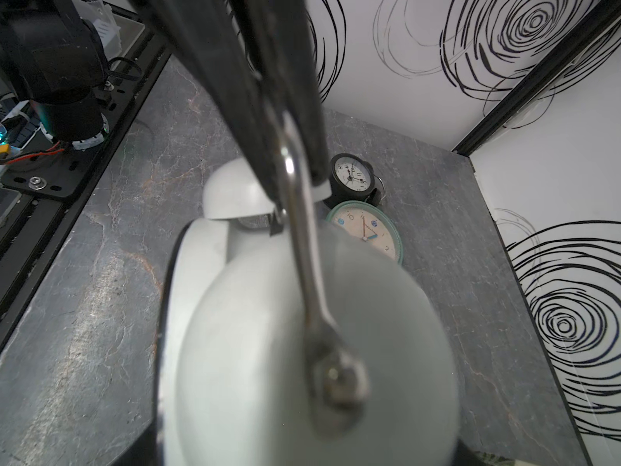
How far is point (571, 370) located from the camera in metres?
0.45

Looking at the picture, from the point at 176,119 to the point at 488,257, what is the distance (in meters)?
0.61

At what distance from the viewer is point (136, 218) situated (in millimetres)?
313

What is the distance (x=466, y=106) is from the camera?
63.9 centimetres

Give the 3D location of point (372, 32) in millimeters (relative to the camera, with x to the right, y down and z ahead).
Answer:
(121, -370, 520)

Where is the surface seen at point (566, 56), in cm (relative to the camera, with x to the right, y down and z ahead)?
(49.8, -32.0, 53.1)

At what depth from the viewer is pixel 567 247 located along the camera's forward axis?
0.50 m

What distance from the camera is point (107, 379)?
236 mm

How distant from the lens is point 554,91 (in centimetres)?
57.9

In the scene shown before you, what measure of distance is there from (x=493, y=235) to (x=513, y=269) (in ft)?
0.26

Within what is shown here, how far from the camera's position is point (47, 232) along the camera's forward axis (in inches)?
10.66

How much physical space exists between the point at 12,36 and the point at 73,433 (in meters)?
0.32

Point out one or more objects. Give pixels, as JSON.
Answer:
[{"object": "bell", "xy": [296, 322]}]

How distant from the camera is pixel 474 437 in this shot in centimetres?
33.8

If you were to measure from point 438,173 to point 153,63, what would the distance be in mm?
604

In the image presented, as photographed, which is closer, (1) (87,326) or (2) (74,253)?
(1) (87,326)

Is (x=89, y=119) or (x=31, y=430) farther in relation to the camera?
(x=89, y=119)

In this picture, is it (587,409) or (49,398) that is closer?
(49,398)
